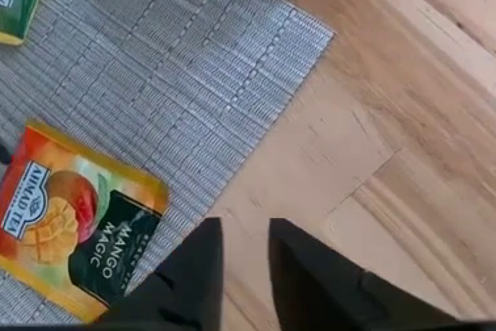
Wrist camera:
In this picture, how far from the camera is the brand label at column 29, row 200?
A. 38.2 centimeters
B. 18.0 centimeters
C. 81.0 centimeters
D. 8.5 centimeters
B.
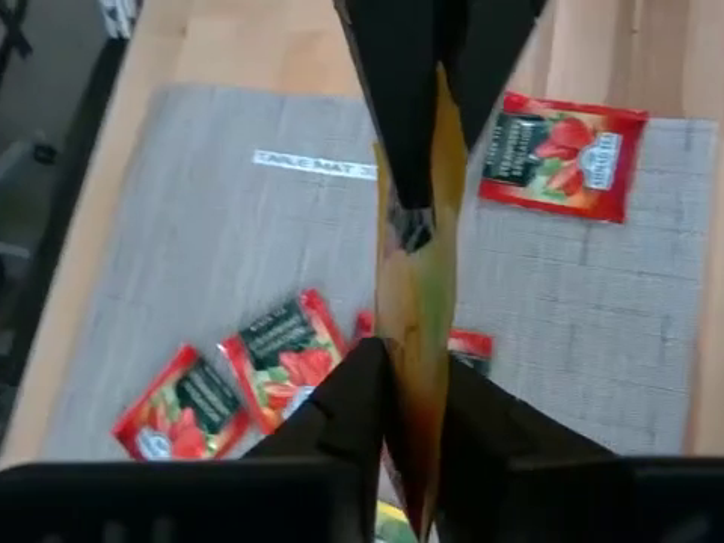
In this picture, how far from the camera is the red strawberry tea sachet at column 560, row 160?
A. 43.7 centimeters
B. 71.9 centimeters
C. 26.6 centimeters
C.
